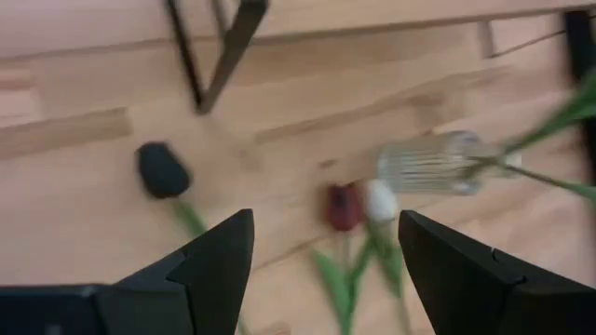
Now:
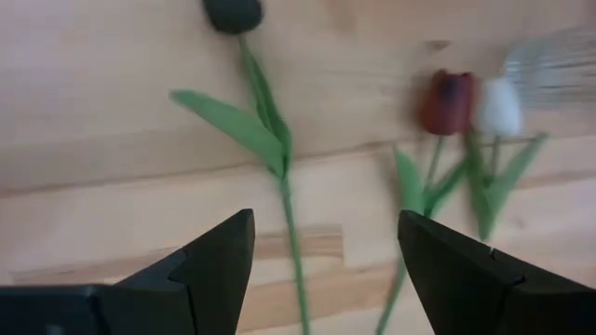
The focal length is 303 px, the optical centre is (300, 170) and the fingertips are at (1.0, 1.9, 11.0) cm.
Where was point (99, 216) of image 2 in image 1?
out of view
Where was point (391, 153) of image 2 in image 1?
[312, 251]
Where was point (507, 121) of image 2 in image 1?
[388, 208]
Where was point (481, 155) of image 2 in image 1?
[380, 233]
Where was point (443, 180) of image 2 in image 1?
[357, 259]
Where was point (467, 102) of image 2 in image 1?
[357, 202]
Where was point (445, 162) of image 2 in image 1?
[355, 246]
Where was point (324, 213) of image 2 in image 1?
[271, 315]
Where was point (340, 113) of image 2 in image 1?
[266, 231]
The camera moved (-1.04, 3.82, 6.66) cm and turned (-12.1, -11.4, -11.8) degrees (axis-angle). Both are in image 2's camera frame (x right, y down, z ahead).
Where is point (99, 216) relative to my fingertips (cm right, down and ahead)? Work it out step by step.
In image 1: out of view, so can't triangulate
Estimated depth ~ 20.7 cm
Right of the camera ~ -14.0 cm
Down from the camera ~ 3.2 cm
Offset = (right, down, depth) - fingertips = (-14.0, 3.2, 20.7) - (1.0, 1.9, 11.0) = (-15.0, 1.3, 9.7) cm
If I closed now, would that point be between the fingertips? no
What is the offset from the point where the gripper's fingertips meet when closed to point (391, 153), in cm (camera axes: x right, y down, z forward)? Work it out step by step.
In image 1: (312, 251)
Lens distortion: small
Without the rotation = (312, 251) rotated by (12.1, 11.4, 11.8) degrees = (362, 193)
Disparity in y = 193 - 153 = 40 px
Pixels from centre = 193 - 170 = 23 px
Depth = (focal length * move down - pixels from centre * move ahead) / disparity = (303 * 3.82 - 23 * 6.66) / 40 = (1157.46 - 153.18) / 40 = 1004.28 / 40 = 25.1 cm
Right of the camera = (x - centre x) * depth / focal length = (391 - 300) * 25.1 / 303 = 7.5 cm
Down from the camera = (y - centre y) * depth / focal length = (153 - 170) * 25.1 / 303 = -1.4 cm
Offset = (right, down, depth) - fingertips = (7.5, -1.4, 25.1) - (1.0, 1.9, 11.0) = (6.5, -3.3, 14.1) cm
If I closed now, would that point be between the fingertips? no
